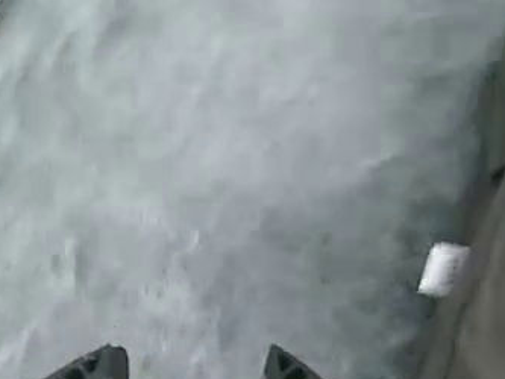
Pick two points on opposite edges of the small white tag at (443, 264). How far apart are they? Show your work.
Actual size ≈ 1.7 cm
Endpoints: (428, 296), (453, 244)
Apparent size = √((453 − 428)² + (296 − 244)²) = 58 px
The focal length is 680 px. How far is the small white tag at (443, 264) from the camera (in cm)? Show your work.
Distance from the camera = focal length × actual size ÷ apparent size = 680 × 1.7 ÷ 58 = 19.9 cm
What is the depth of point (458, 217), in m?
0.210
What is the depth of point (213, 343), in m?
0.204
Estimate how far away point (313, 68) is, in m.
0.204
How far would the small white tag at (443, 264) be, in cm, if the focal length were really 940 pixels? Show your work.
Distance from the camera = focal length × actual size ÷ apparent size = 940 × 1.7 ÷ 58 = 27.6 cm
